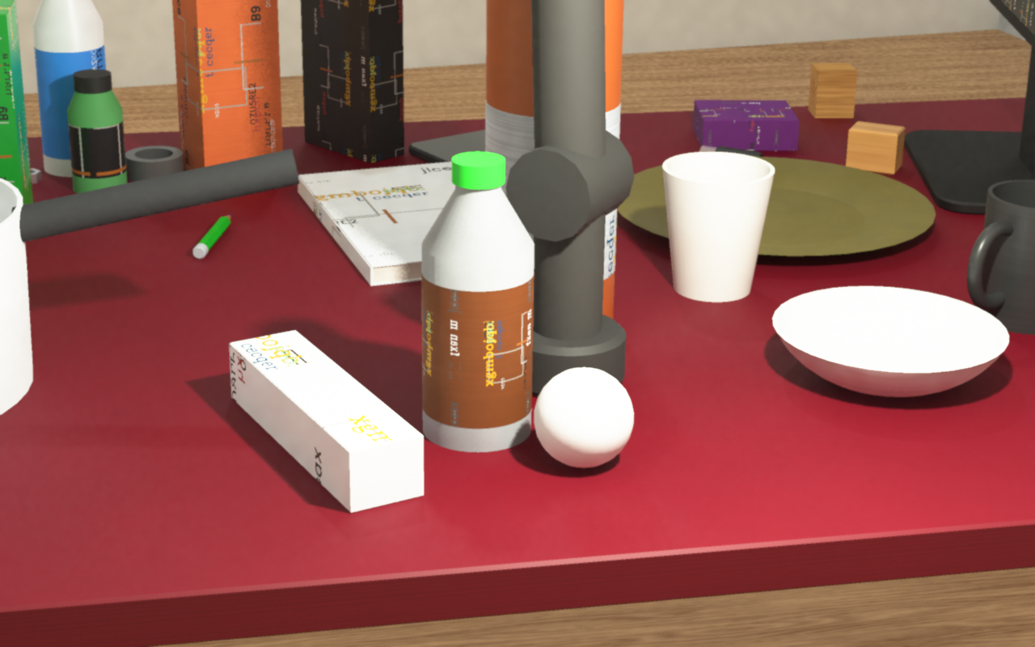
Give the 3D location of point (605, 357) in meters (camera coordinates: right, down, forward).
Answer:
(0.054, 0.021, 1.151)

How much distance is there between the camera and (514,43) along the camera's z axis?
3.851 feet

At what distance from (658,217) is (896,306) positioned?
26.3cm

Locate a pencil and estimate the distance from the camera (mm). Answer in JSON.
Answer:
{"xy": [211, 237], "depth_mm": 1407}

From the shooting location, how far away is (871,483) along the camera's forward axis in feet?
3.464

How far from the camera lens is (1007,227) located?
124.5 cm

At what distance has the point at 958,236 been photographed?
1.459m

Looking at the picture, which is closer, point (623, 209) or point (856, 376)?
point (856, 376)

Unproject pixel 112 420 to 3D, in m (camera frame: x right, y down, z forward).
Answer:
(-0.242, 0.058, 1.122)

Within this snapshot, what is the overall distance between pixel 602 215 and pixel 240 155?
19.91 inches

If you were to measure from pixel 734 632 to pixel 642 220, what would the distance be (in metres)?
1.018

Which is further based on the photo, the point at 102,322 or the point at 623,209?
the point at 623,209

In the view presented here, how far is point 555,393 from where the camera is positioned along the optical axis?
1.047 meters

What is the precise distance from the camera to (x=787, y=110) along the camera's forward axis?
5.554 feet

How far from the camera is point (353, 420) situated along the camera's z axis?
103.5 centimetres

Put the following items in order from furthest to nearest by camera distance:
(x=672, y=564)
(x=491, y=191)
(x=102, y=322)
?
(x=102, y=322) → (x=491, y=191) → (x=672, y=564)

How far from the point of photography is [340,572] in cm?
95.3

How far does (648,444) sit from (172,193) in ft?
1.061
